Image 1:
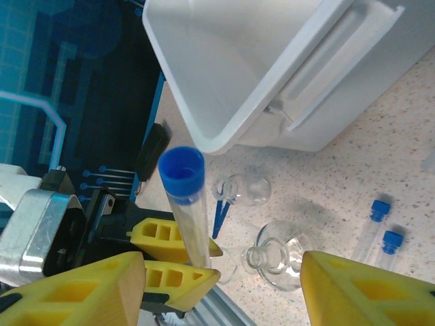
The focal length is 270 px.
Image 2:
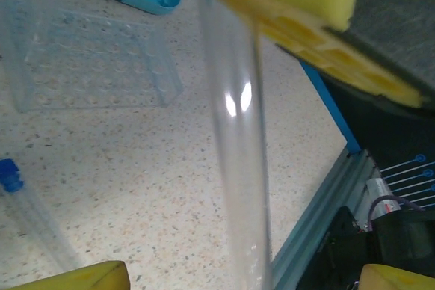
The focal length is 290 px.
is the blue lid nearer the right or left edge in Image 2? left
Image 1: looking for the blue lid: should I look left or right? right
